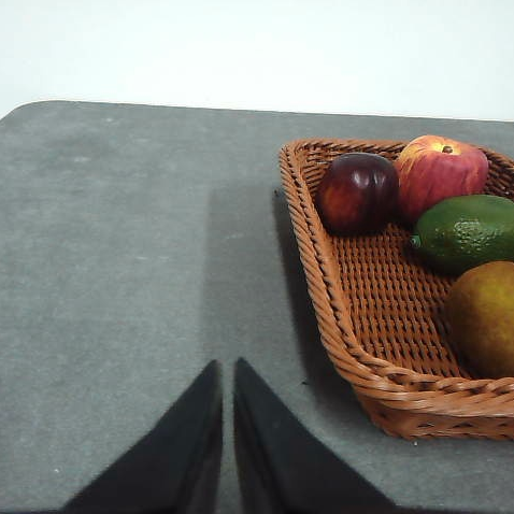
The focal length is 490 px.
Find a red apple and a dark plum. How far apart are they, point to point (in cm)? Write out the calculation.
Red apple: pixel (441, 173), depth ≈ 36.4 cm
Dark plum: pixel (357, 193), depth ≈ 36.4 cm
Offset in the image plane ≈ 6.3 cm
Depth offset = 36.4 - 36.4 = 0.0 cm
Straight-line distance = sqrt(offset in the image plane^2 + depth offset^2) = sqrt(6.3^2 + 0.0^2) = 6.3 cm
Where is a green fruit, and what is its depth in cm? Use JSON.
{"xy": [472, 229], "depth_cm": 32.5}
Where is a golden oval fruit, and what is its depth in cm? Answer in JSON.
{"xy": [509, 320], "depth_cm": 24.8}
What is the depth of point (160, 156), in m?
0.545
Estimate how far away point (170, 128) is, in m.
0.626
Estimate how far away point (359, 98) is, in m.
0.704
